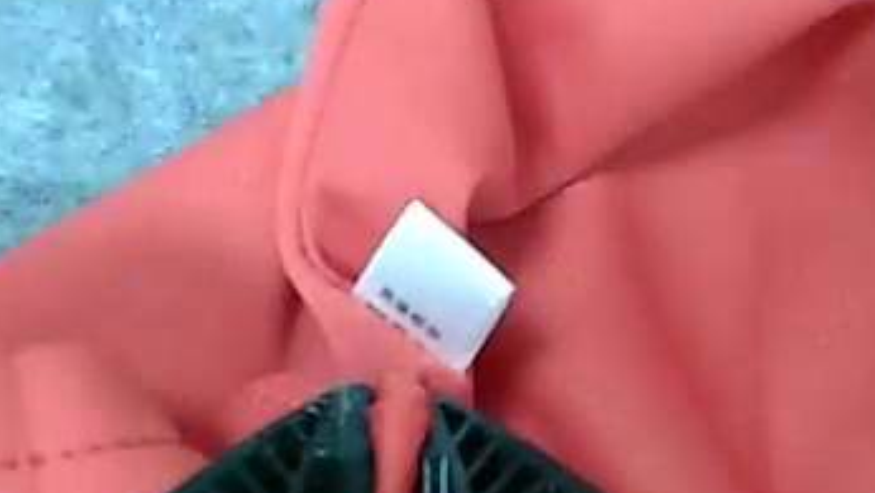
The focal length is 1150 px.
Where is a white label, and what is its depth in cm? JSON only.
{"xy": [431, 289], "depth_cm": 13.3}
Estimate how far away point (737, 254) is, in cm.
14.4
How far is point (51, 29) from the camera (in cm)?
13.8
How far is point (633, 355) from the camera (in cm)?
14.1
